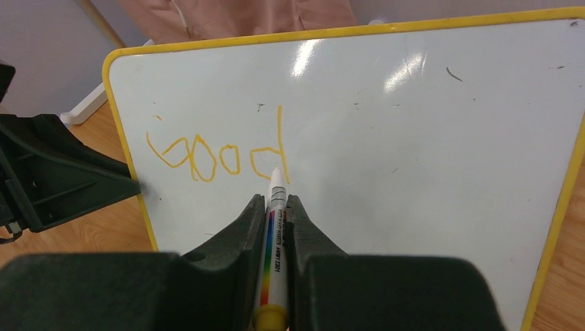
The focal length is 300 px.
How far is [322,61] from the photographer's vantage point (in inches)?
7.91

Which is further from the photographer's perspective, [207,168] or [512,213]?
[207,168]

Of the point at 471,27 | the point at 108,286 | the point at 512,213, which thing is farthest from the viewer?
the point at 512,213

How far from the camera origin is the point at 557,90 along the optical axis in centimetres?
17.7

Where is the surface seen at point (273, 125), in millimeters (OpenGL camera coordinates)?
(-15, 30, -226)

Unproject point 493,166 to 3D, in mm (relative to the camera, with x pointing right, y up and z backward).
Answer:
(136, 0, -200)

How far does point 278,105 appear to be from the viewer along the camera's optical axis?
0.219 metres

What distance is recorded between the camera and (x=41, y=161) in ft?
0.797

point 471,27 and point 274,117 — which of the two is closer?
point 471,27

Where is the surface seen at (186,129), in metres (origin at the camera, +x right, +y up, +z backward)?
(-0.087, 0.030, -0.243)

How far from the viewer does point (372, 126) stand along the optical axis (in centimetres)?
21.0

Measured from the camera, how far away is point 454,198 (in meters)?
0.215

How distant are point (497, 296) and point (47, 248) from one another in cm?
58.5

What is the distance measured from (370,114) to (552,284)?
0.910ft

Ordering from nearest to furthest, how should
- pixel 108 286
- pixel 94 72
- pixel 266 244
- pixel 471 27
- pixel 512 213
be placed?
pixel 108 286 < pixel 266 244 < pixel 471 27 < pixel 512 213 < pixel 94 72

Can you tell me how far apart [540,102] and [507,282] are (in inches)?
5.47

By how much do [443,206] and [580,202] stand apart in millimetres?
242

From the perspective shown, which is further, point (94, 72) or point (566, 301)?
point (94, 72)

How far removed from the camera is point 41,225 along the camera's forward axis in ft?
0.792

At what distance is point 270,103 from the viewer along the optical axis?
0.220 metres

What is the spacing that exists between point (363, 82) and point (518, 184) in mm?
126

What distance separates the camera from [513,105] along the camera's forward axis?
0.185 metres

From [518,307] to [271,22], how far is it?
0.338m
